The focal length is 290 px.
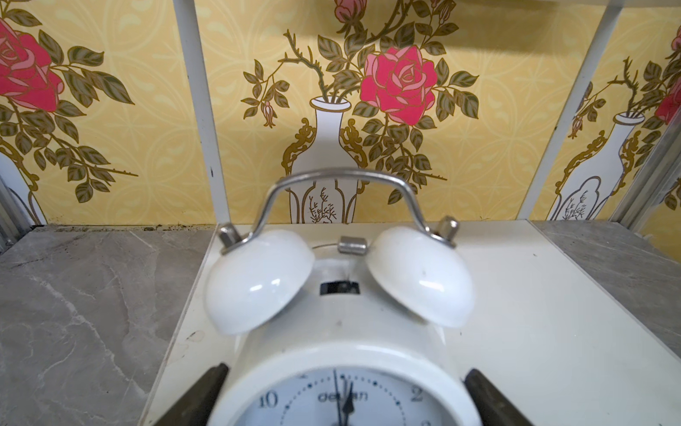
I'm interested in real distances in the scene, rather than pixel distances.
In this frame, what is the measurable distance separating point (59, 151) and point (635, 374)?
0.695 meters

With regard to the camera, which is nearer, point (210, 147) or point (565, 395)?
point (565, 395)

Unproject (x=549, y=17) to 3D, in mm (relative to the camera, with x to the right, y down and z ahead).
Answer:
(319, -278, 451)

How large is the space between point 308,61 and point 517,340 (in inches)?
16.44

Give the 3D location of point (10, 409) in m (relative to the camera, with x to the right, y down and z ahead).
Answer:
(-0.310, 0.173, 0.266)

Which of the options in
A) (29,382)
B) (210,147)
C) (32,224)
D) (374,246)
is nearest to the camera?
(374,246)

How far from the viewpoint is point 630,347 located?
173mm

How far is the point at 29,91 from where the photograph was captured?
0.410 m

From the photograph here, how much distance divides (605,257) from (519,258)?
16.94 inches

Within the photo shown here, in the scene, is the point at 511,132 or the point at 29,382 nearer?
the point at 29,382

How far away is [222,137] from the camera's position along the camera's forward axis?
0.476m

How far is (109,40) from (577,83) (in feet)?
1.759

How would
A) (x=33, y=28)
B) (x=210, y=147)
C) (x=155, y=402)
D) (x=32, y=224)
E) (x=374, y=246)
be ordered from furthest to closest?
(x=32, y=224) → (x=33, y=28) → (x=210, y=147) → (x=155, y=402) → (x=374, y=246)

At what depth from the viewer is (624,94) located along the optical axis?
52.7 cm

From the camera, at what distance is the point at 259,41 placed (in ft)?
1.374

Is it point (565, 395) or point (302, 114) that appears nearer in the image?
point (565, 395)

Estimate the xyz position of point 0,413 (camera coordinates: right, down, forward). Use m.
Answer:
(-0.316, 0.175, 0.263)

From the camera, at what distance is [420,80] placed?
0.472 metres

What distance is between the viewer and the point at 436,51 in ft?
1.490

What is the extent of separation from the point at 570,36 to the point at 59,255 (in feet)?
2.793

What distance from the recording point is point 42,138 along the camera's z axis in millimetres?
441

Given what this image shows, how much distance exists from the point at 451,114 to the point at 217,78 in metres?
0.382

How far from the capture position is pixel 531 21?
1.477ft
